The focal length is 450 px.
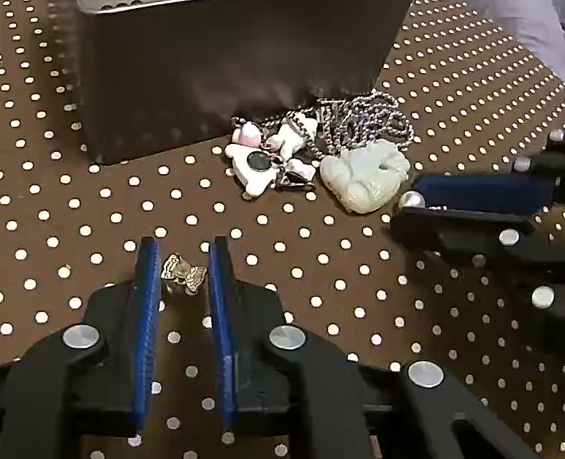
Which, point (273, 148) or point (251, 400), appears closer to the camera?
point (251, 400)

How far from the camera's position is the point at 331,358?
79mm

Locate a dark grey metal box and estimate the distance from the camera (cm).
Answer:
(240,69), 15.2 cm

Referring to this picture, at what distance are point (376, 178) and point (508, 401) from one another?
0.351ft

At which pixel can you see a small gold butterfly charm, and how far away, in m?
(186, 273), 0.141 m

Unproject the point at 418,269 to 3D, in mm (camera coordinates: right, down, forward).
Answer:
(54, 17, 173)

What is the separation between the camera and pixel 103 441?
11.1 centimetres

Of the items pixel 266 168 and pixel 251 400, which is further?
pixel 266 168

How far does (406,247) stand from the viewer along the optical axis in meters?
0.18

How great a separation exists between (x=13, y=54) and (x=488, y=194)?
22.0 centimetres

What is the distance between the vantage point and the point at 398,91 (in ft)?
0.75

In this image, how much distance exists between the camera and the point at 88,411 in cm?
6.5

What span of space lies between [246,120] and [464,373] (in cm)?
13.2

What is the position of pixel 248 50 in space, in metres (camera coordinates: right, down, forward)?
(-0.010, -0.061, 0.146)

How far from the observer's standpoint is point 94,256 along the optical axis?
13.9 cm

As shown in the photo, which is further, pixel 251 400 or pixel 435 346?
pixel 435 346

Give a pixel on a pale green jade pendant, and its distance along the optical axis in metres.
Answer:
(365, 175), 0.180 metres

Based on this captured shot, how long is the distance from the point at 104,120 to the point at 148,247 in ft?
0.18

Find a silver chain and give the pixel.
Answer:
(365,120)

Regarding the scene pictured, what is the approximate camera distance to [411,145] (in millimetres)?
208

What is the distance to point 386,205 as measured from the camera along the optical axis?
18.5cm
